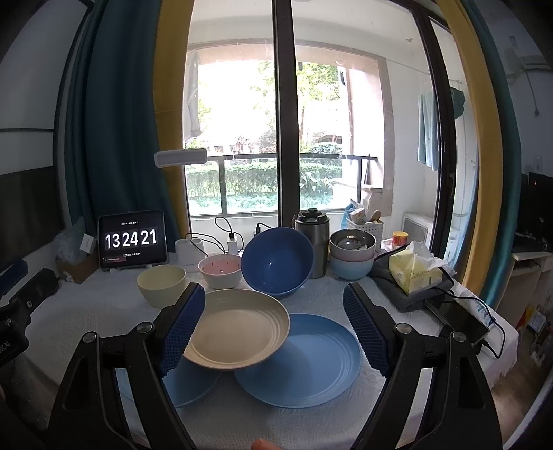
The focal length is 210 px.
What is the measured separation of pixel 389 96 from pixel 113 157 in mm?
2558

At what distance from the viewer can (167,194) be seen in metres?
0.602

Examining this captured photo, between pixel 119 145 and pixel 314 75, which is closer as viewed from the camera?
pixel 119 145

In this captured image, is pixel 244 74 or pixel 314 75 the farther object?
pixel 314 75

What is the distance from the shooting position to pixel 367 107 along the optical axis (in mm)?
1909

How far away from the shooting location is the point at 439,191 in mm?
822

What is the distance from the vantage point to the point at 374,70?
5.697 feet

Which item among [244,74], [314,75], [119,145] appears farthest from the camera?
[314,75]

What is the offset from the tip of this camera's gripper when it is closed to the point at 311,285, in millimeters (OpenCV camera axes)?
(92, 108, 374)

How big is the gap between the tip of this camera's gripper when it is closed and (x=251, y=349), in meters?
0.216

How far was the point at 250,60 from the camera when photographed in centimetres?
153.4

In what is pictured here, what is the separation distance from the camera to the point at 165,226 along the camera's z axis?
25.05 inches

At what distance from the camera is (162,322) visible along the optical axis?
0.252 feet

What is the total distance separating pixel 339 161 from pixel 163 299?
222.2 cm

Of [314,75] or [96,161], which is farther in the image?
[314,75]

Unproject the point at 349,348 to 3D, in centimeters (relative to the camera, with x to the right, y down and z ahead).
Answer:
(11.9, 19.2, 28.0)

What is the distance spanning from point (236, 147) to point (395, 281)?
195.7 cm

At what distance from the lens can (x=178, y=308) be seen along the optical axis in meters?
0.088

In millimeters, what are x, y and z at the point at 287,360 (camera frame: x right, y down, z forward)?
(21, 208, 285)

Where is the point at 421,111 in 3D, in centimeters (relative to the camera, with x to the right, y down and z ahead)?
(136.2, -105.1, 139.3)

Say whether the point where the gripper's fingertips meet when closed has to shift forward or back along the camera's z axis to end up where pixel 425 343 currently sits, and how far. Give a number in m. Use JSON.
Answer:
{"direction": "back", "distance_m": 0.068}

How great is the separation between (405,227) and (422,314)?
2.218 meters

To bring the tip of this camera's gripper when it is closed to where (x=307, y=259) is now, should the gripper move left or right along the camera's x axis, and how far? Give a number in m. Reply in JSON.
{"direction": "right", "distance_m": 0.076}

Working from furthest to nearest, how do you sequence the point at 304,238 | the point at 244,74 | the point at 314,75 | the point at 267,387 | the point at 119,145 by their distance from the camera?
1. the point at 314,75
2. the point at 244,74
3. the point at 119,145
4. the point at 304,238
5. the point at 267,387

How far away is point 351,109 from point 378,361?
2.419 m

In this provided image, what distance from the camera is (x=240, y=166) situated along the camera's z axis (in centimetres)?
208.5

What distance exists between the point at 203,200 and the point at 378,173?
6.416 feet
